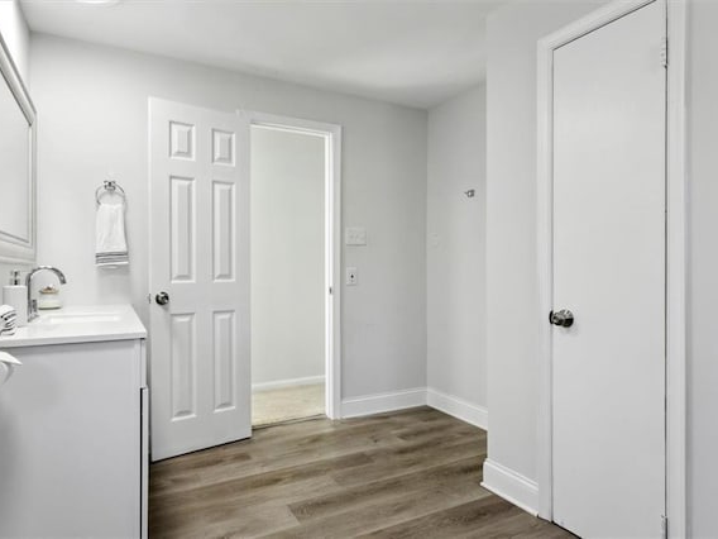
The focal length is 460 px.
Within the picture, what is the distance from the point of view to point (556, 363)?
6.43 ft

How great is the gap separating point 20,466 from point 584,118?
2.29 metres

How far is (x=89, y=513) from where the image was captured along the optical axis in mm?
1452

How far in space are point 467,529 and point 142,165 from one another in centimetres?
251

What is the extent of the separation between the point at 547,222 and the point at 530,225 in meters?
0.12

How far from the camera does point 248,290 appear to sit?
2923 mm

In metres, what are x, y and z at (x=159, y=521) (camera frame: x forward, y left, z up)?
(1.95, 0.85, -1.08)

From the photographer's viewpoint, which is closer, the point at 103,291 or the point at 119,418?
the point at 119,418

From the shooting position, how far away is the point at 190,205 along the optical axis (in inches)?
107

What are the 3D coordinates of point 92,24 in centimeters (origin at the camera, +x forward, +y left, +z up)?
(234, 137, 126)

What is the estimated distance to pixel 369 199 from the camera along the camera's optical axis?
3451 millimetres

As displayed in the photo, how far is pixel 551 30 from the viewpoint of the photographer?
6.48 feet

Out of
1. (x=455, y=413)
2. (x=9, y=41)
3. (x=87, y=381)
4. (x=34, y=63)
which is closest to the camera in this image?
(x=87, y=381)

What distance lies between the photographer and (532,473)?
2.09 meters

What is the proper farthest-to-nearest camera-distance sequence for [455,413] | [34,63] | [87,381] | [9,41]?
[455,413], [34,63], [9,41], [87,381]

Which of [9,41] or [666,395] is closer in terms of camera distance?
[666,395]

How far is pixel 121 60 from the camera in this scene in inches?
103

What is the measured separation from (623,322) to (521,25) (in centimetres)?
138

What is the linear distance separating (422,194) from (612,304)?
2117mm

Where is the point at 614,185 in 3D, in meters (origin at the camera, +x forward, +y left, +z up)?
(1.73, -0.95, 0.31)

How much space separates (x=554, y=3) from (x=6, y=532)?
2.73 meters

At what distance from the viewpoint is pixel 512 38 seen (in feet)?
7.11
